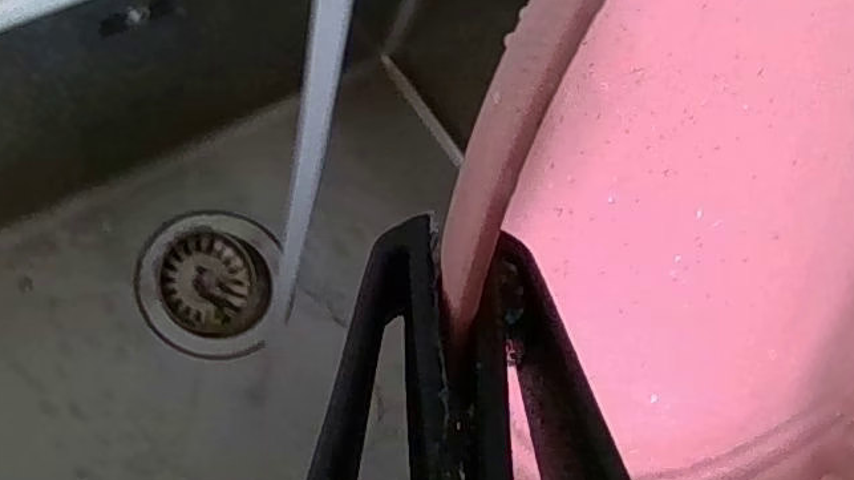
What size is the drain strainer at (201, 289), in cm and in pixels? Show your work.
True size ≈ 10.4 cm
Endpoints: (189, 353), (217, 213)
Size in pixels = √((217 − 189)² + (353 − 213)²) = 143 px
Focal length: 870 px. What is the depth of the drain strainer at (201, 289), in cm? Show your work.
Depth = focal length × true size ÷ size in pixels = 870 × 10.4 ÷ 143 = 63.3 cm
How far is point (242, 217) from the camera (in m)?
0.638
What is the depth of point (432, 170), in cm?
69.5
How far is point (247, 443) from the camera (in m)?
0.595
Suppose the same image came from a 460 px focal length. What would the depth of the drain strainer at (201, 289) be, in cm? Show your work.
Depth = focal length × true size ÷ size in pixels = 460 × 10.4 ÷ 143 = 33.5 cm
